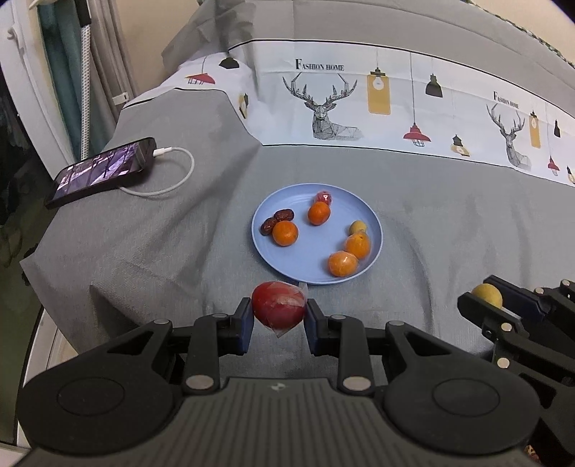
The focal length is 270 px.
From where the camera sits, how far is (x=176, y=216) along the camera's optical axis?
277 millimetres

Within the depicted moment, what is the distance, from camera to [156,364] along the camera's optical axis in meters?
0.068

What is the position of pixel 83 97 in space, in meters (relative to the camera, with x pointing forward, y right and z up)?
(0.475, -0.508, 0.368)

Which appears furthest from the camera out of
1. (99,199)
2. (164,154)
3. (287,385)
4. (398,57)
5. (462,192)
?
(398,57)

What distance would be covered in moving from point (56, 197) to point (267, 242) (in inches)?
12.10

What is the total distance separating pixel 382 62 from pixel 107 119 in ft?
2.755

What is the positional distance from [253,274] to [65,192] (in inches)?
10.92

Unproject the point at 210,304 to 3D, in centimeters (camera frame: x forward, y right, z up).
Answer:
(33.2, -9.1, -8.3)

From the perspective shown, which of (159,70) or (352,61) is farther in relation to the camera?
(159,70)

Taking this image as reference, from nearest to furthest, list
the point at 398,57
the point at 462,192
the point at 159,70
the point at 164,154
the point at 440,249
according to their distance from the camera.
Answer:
the point at 164,154
the point at 440,249
the point at 462,192
the point at 398,57
the point at 159,70

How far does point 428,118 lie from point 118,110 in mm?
914

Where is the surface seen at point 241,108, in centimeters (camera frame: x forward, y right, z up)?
(52.3, -8.4, 28.3)

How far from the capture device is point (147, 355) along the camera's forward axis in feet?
0.224

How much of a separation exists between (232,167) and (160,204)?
0.613ft

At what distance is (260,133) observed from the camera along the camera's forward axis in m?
0.592

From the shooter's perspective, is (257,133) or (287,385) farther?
(257,133)

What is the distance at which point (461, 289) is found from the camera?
1.112 ft

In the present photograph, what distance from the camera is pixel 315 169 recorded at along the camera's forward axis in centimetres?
52.9

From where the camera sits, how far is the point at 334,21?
506 millimetres

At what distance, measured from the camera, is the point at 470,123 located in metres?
0.576

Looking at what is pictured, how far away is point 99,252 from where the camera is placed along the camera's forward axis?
0.673 feet

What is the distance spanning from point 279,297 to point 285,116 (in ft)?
1.949

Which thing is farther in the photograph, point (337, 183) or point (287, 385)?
point (337, 183)
